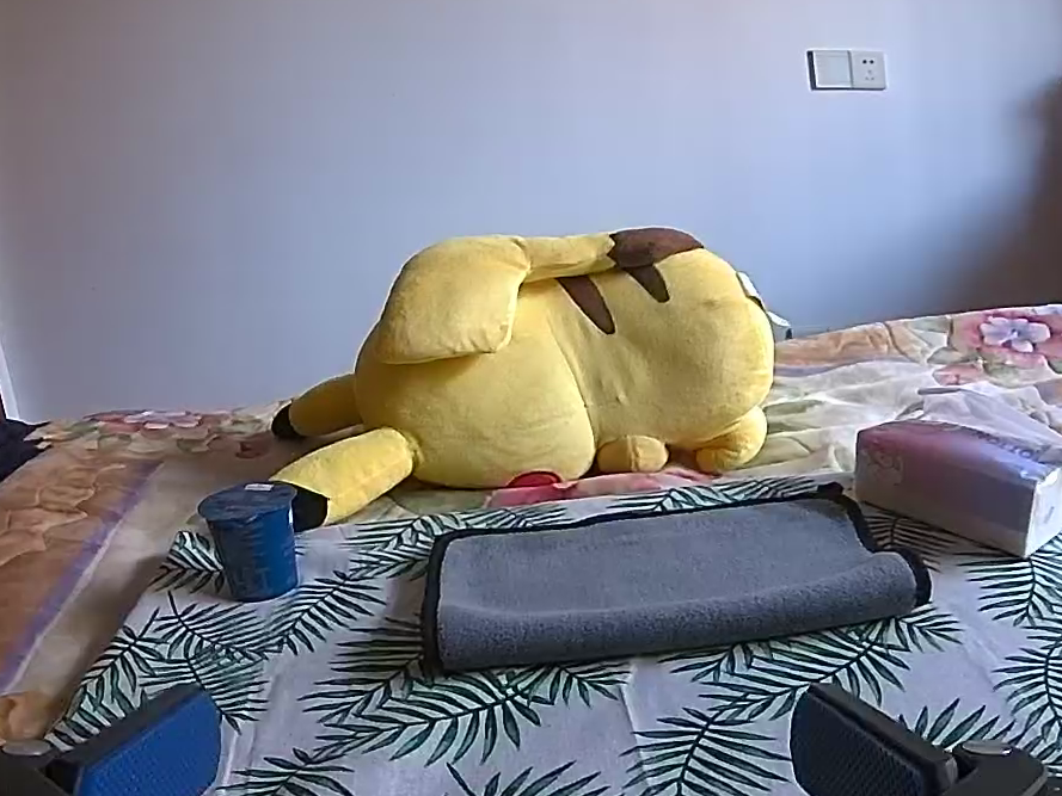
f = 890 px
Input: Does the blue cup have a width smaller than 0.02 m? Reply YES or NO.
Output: NO
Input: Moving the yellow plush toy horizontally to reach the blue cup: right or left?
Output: left
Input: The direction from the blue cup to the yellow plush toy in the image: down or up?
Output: up
